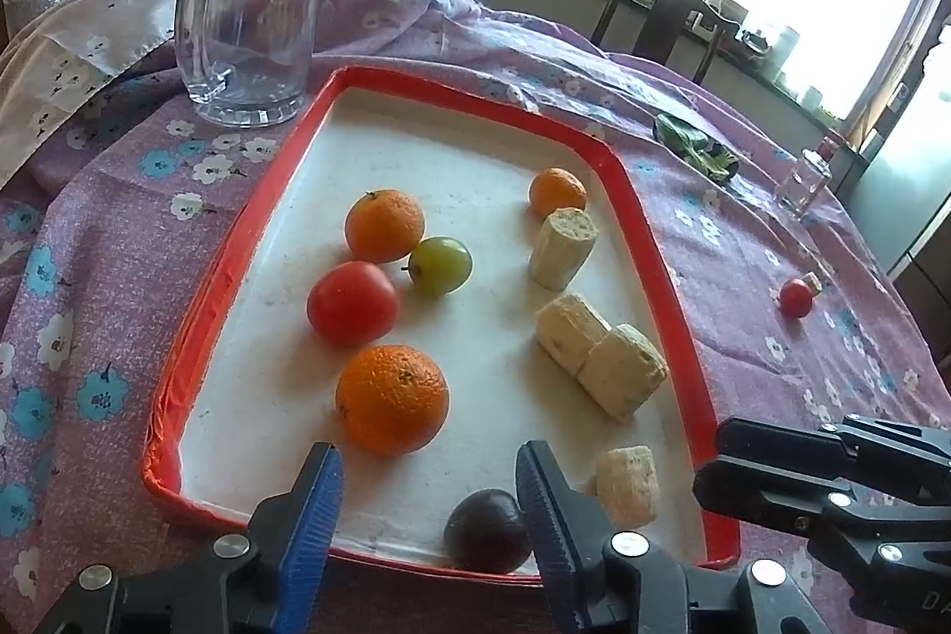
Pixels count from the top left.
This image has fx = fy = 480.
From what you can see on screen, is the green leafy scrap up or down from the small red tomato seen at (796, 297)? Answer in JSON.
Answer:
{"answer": "up"}
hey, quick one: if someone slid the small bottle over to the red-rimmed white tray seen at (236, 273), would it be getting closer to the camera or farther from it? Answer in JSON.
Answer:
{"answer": "closer"}
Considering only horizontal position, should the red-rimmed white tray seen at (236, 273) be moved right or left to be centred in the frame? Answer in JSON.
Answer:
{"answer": "right"}
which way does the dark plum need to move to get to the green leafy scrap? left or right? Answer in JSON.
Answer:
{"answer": "right"}
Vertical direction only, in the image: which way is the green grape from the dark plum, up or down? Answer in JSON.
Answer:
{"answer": "up"}
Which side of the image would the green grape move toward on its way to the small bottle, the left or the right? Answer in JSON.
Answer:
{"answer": "right"}
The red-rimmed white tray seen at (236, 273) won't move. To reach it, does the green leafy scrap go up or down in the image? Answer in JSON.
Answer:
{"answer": "down"}
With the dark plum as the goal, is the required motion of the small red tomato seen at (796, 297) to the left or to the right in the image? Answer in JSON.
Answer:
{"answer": "left"}
